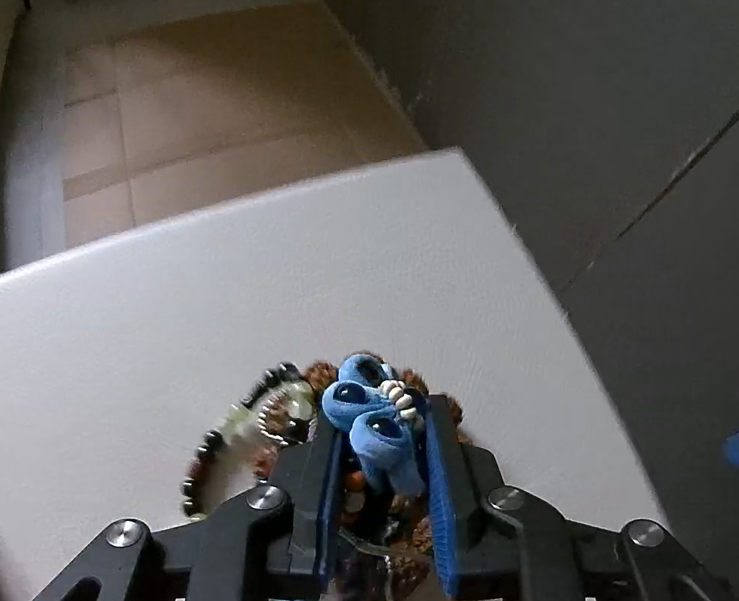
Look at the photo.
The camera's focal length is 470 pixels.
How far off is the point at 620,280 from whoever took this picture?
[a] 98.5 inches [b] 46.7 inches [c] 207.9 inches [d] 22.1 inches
d
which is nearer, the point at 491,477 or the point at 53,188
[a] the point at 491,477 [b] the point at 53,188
a
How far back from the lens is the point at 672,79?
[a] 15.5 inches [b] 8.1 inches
a
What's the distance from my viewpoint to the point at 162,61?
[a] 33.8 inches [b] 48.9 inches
a
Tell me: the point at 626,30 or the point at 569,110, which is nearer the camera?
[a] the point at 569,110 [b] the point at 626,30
b
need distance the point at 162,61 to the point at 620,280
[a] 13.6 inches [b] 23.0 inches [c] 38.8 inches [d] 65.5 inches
c
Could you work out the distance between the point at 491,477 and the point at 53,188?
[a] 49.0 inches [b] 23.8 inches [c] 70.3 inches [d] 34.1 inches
d
